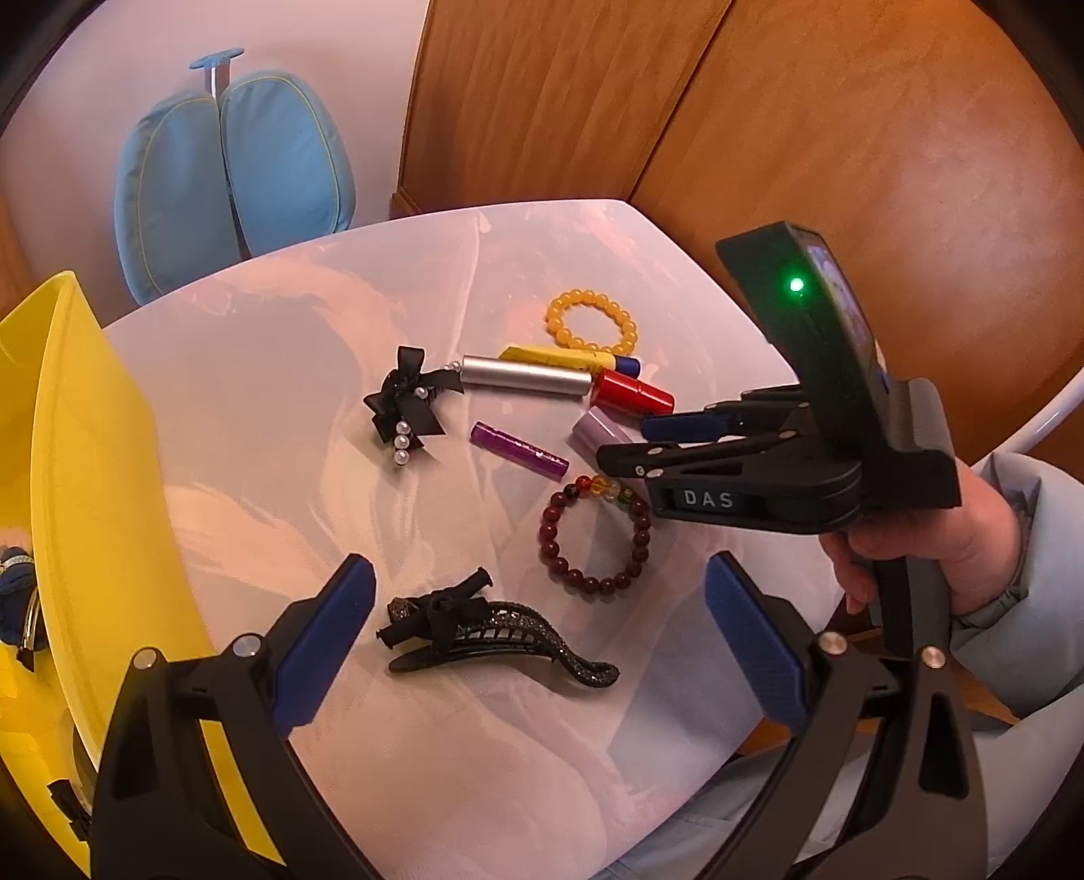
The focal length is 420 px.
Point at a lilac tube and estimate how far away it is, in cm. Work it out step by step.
Location: (502, 444)
Endpoints: (471, 430), (566, 472)
Size in pixels = √((566 − 471)² + (472 − 430)²) = 104 px
Physical size ≈ 6.0 cm
Depth = focal length × physical size / size in pixels = 420 × 6.0 / 104 = 24.2 cm
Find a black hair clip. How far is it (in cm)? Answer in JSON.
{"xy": [461, 625], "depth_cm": 16.3}
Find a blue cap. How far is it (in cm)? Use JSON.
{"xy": [627, 365], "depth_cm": 28.7}
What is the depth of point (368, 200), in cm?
97.8
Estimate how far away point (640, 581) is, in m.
0.227
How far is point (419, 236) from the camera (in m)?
0.324
